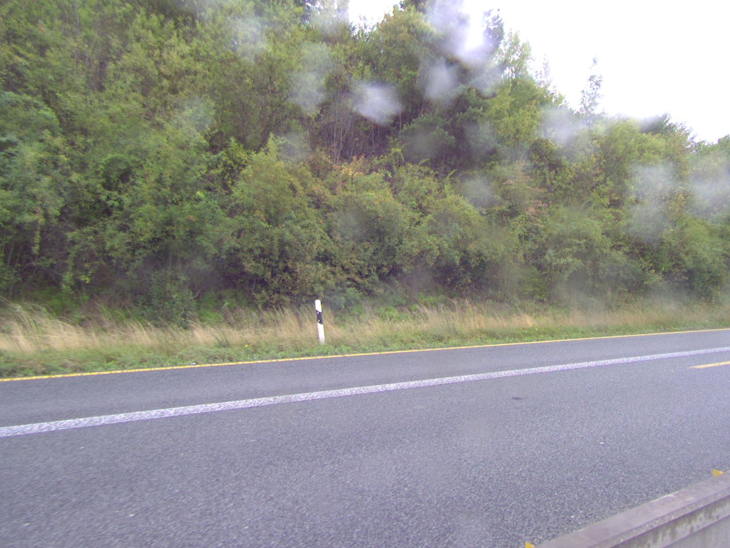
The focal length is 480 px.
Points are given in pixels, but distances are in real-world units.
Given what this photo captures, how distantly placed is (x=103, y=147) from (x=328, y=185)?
23.6 ft

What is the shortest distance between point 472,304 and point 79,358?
11.8 meters

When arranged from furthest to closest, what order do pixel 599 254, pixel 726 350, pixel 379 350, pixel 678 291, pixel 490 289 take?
pixel 678 291, pixel 599 254, pixel 490 289, pixel 726 350, pixel 379 350

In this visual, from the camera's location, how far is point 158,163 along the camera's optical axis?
10277 millimetres

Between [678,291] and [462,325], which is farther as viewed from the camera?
[678,291]

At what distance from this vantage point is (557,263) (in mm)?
19909

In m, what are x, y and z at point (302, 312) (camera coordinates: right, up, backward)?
(-1.64, -0.98, -12.52)

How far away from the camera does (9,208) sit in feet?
31.6

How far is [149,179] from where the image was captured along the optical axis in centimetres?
1014

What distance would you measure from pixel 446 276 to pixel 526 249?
4.91 metres

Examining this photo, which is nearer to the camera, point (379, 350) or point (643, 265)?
point (379, 350)

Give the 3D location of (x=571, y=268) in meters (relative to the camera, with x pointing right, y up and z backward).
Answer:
(8.83, 0.22, -20.36)

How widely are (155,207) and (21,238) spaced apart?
3.56m

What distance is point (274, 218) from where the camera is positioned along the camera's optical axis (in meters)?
13.3

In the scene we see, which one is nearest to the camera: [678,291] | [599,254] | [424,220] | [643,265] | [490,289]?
[424,220]

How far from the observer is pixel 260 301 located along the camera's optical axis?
12412 mm

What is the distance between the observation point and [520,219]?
1971 cm

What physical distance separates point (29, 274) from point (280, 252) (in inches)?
225

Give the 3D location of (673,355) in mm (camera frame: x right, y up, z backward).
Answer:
(6310, -1594, -9685)

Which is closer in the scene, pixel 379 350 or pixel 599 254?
pixel 379 350

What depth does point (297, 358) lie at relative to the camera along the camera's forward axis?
8688 mm

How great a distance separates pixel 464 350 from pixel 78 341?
713 cm

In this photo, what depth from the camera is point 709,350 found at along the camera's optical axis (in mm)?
10353
